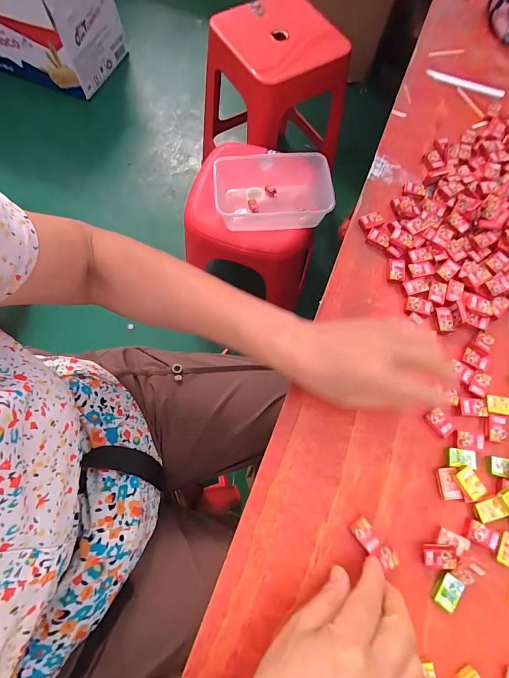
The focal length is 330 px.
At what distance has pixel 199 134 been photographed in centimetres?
118.9

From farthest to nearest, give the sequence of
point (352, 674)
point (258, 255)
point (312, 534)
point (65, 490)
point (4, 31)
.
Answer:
1. point (4, 31)
2. point (258, 255)
3. point (312, 534)
4. point (65, 490)
5. point (352, 674)

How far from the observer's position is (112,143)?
124.7cm

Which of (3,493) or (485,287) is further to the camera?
(485,287)

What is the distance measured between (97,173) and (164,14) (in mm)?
668

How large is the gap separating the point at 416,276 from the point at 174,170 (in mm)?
1105

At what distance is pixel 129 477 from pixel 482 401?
350 mm

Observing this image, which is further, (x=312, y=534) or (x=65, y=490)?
(x=312, y=534)

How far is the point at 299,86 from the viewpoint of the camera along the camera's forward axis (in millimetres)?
794

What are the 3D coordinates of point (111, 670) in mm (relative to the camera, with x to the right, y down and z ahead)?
(-130, 300, 303)

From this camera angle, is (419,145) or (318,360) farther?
(419,145)

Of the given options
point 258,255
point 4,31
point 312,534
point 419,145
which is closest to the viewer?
point 312,534

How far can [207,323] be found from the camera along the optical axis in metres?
0.296

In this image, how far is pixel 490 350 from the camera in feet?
1.092

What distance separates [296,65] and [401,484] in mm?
878

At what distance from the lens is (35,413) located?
0.224 m

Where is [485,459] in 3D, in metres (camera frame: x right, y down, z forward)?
(0.214, 0.112, 0.309)

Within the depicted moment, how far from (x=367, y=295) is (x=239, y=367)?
0.172 metres

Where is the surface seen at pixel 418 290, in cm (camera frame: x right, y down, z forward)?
(17.4, -5.2, 35.5)

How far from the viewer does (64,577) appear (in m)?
0.283

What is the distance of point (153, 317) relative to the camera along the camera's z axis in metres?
0.309

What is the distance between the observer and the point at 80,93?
1.172 meters

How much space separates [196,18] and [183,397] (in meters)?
1.409
